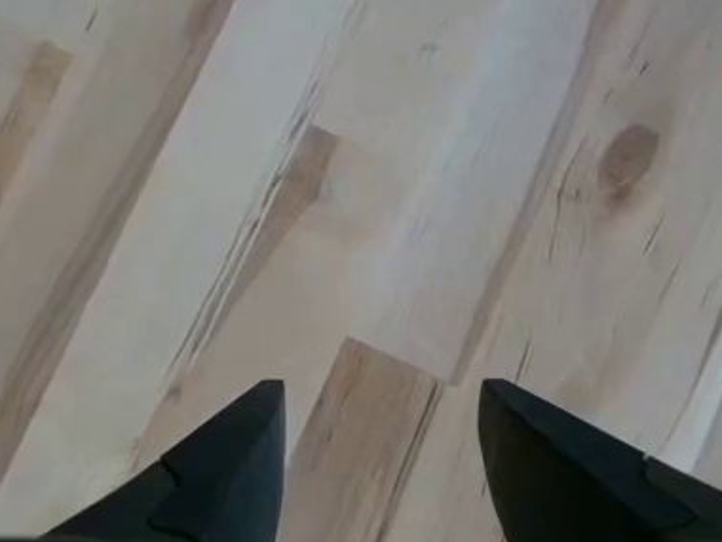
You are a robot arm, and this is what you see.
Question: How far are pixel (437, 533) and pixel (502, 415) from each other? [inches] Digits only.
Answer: 5.5

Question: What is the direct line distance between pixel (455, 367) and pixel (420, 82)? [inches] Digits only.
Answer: 4.1

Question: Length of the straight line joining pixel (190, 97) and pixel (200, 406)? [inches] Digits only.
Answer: 4.4

